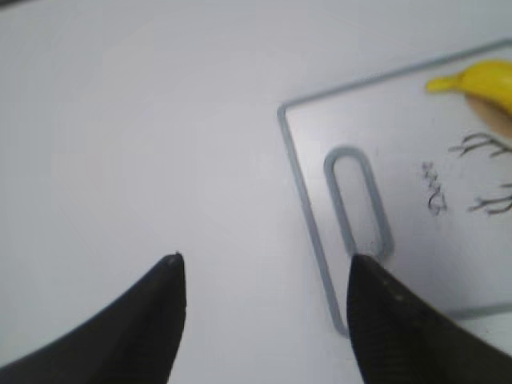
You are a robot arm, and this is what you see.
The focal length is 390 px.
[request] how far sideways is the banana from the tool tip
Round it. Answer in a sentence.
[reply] For the fingers to line up with the banana, the hand should shift 0.18 metres right.
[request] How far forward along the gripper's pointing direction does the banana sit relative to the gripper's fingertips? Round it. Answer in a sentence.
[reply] Looking down the gripper's axis, the fingertips are behind the banana by 0.22 metres.
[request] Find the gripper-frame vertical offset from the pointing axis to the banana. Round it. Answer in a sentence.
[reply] Aligning the fingers with the banana, as seen in the wrist camera, takes a vertical move of 0.04 metres up.
